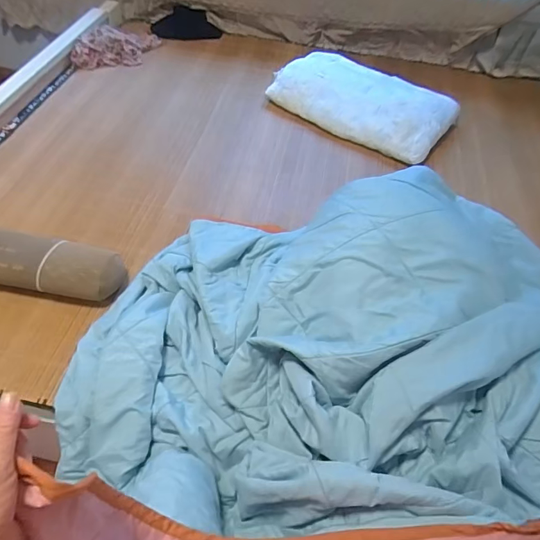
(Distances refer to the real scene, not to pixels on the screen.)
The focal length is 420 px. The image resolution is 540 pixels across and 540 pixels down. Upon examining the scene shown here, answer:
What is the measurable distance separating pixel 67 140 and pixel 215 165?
0.428m

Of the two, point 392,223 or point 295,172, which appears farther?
point 295,172

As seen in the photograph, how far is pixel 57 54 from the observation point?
135.4 centimetres

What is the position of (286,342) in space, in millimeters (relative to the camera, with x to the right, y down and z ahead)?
(27, 116, 681)

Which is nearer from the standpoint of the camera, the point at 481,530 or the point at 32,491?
the point at 32,491

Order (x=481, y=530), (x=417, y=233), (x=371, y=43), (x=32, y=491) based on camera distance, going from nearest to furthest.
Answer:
(x=32, y=491) < (x=481, y=530) < (x=417, y=233) < (x=371, y=43)

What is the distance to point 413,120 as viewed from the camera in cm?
122.0

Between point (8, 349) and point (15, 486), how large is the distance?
1.850ft

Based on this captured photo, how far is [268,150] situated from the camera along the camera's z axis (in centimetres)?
122.6

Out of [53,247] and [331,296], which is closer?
[331,296]

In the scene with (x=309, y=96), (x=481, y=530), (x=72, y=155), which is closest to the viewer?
(x=481, y=530)

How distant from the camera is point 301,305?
0.780 meters

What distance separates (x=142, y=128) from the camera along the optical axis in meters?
1.238

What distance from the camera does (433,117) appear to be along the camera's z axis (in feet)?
4.096

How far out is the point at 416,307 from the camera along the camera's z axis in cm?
71.1

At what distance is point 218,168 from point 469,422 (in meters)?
0.850

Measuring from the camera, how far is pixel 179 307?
81.1cm

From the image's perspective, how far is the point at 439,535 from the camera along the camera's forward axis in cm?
57.1

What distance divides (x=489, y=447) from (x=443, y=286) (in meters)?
0.266

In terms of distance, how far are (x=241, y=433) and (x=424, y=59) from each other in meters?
1.555

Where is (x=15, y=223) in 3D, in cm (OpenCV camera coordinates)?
(-58.9, -10.8, 98.2)

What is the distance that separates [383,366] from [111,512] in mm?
414

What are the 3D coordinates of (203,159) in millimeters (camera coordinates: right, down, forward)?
(-185, -308, 1179)
